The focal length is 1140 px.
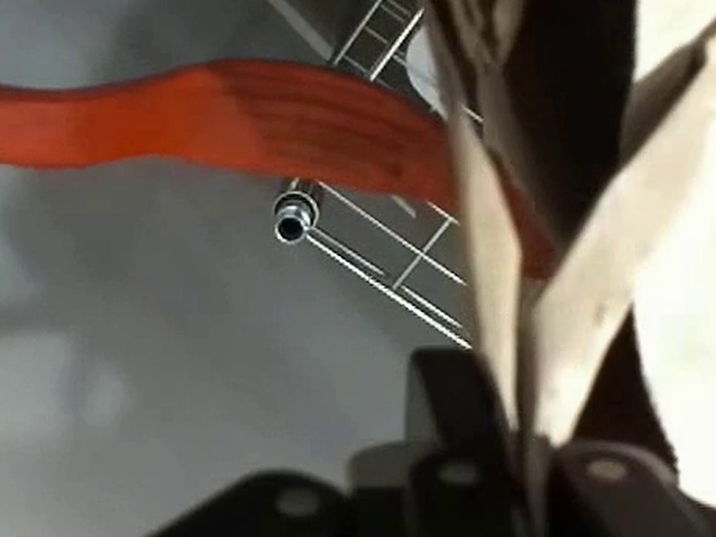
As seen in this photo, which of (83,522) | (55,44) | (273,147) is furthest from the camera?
(55,44)

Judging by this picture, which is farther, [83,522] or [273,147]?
[83,522]

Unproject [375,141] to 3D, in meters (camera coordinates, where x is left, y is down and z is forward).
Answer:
(-0.003, -0.025, 0.232)

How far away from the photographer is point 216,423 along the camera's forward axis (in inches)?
29.25

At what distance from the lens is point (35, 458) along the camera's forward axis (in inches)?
22.90

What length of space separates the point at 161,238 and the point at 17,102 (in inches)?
25.61

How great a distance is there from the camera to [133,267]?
79.9cm

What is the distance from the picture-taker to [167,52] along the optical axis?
1.145 metres

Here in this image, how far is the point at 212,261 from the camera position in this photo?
89.9cm

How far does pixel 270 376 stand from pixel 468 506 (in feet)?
2.390

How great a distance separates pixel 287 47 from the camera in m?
1.490

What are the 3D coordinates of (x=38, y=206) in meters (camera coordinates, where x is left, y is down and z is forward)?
(0.214, -0.041, 0.753)

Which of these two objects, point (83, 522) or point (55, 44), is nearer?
point (83, 522)

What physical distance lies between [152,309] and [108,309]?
47 millimetres

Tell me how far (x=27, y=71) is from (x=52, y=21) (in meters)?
0.116

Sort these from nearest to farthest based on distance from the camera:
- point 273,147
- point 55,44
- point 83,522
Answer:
point 273,147, point 83,522, point 55,44

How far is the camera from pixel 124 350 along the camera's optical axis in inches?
28.24

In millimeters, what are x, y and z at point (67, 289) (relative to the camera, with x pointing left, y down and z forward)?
(185, 13, 716)

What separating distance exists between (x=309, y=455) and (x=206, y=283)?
15.7 cm

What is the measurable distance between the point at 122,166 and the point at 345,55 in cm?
22.6

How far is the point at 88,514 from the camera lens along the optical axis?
1.924 feet

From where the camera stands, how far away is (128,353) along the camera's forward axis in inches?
28.38
